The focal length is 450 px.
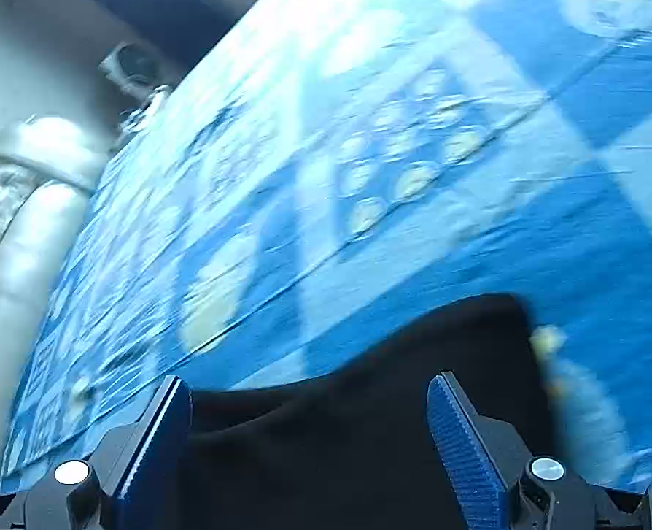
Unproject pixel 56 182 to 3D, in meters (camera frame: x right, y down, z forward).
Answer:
(-1.102, -0.343, 1.568)

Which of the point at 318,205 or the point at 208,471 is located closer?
the point at 208,471

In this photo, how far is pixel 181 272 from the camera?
538 millimetres

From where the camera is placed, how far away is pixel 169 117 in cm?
130.1

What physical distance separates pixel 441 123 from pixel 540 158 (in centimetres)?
9.8

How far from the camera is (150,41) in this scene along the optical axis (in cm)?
258.0

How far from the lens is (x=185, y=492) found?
0.843ft

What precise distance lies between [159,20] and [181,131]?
2.113 meters

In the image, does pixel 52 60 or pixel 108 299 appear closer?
pixel 108 299

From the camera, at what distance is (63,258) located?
1.425 metres

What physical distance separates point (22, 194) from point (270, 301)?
162.7 cm

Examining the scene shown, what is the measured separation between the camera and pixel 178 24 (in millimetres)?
2528

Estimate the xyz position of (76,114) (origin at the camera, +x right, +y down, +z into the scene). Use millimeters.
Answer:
(-1388, -854, 2118)

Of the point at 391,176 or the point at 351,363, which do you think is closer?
the point at 351,363

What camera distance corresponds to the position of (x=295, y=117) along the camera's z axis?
51.9 centimetres

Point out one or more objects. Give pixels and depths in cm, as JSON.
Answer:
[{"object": "pants", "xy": [341, 509], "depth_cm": 19.1}]

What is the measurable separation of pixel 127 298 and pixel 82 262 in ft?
2.218

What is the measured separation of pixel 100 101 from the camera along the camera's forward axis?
2278 millimetres
